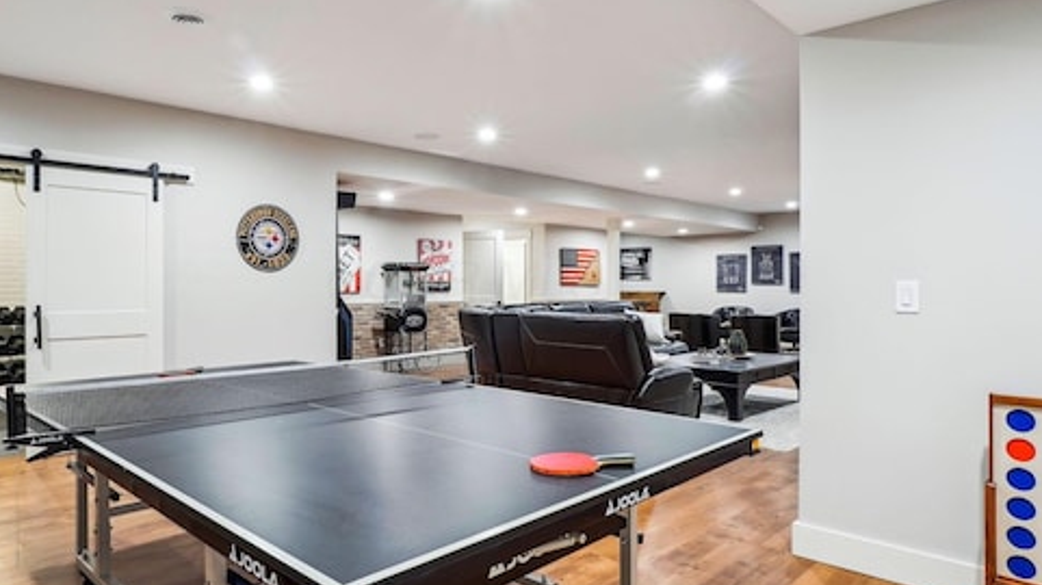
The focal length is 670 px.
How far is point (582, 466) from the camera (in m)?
1.49
